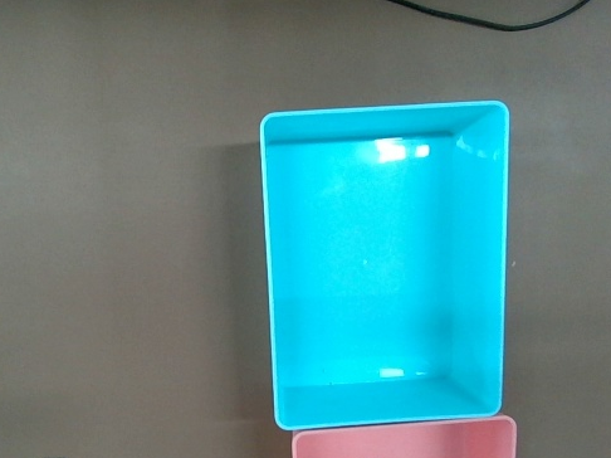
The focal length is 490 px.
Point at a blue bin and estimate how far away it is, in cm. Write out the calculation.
Pixel: (385, 199)
Edges: (268, 271), (504, 259)
Apparent size = sqrt((504 - 268)^2 + (271 - 259)^2) = 236 px
Real size ≈ 25.2 cm
Depth = focal length * real size / apparent size = 490 * 25.2 / 236 = 52.3 cm
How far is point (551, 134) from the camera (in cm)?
56.6
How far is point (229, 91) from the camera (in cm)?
55.4
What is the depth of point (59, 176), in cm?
56.4
